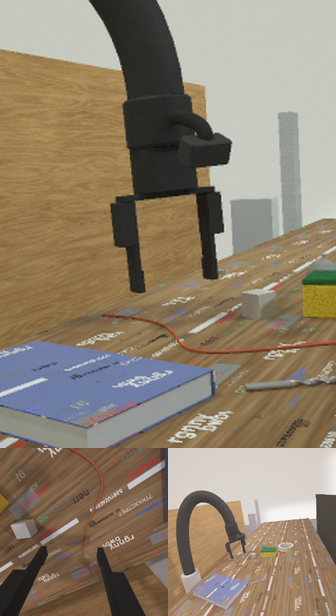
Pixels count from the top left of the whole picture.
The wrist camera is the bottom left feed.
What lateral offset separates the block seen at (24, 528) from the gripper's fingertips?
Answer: My estimate is 78 mm left.
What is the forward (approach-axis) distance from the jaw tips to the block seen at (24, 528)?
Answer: It's 19 mm.
